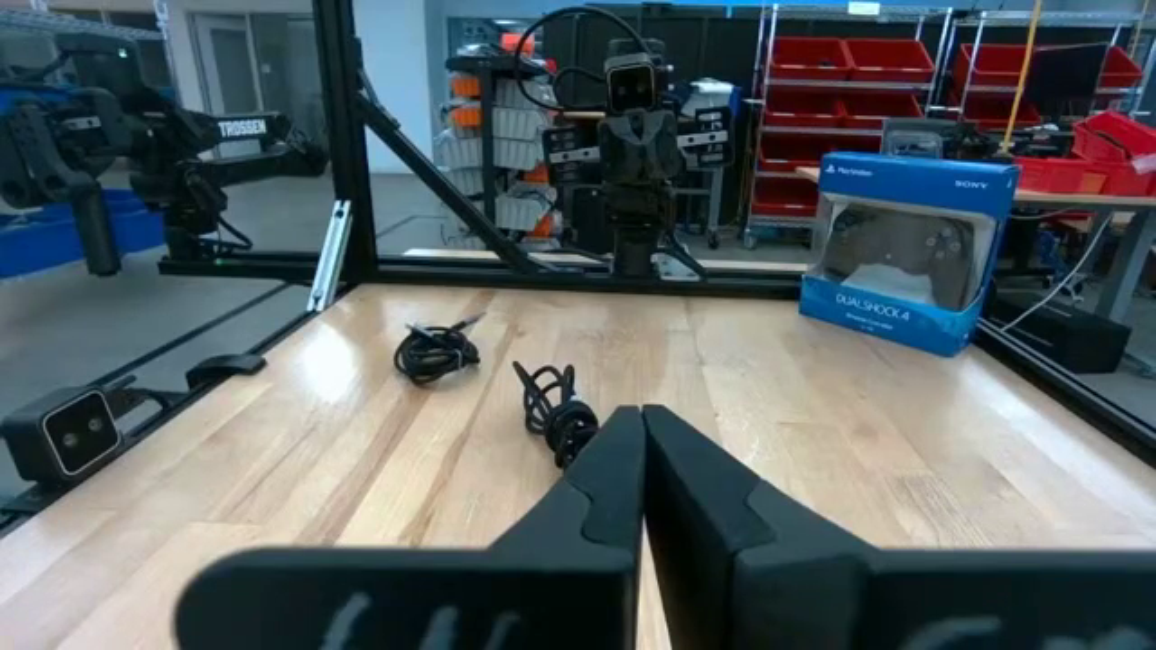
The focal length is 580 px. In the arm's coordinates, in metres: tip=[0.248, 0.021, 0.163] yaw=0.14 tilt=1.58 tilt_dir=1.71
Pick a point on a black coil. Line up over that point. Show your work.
Black coil: at (560, 421)
Spot straight below the gripper: below the picture
Offset right in the picture ≈ -0.019 m
Offset up in the picture ≈ 0.244 m
Picture right, in the arm's axes = (cos(yaw), sin(yaw)) = (cos(0.14), sin(0.14)) = (0.990, 0.140)
Picture up, in the arm's axes = (-sin(yaw), cos(yaw)) = (-0.140, 0.990)
Move = offset right · picture right + offset up · picture up = -0.019 · (0.990, 0.140) + 0.244 · (-0.140, 0.990) = (-0.053, 0.239) m
Target = tip + move = (0.248, 0.021) + (-0.053, 0.239) = (0.195, 0.260) m
Length of the move = √((-0.053)² + 0.239²) = 0.245 m
Lined up before the move (within 0.02 m)? 0.245 ≥ 0.02, so no
